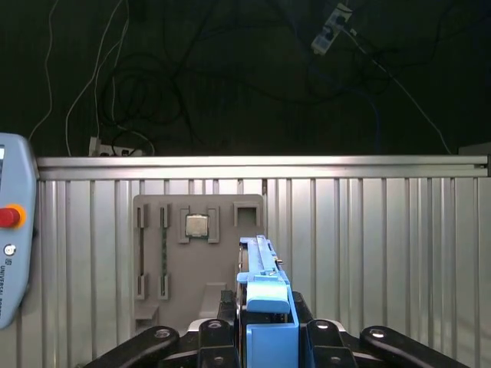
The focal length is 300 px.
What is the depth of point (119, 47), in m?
1.299
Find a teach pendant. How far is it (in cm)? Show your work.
Pixel: (11, 229)
Edges: (19, 136), (19, 306)
Size in pixels = 306 - 136 = 170 px
Physical size ≈ 25.5 cm
Distance from the camera = focal length × physical size / size in pixels = 300 × 25.5 / 170 = 45.0 cm
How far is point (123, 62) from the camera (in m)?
1.300
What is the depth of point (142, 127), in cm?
130.6
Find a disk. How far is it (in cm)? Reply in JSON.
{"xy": [265, 287], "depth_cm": 13.7}
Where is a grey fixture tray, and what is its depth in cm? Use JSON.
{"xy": [197, 253], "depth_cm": 47.8}
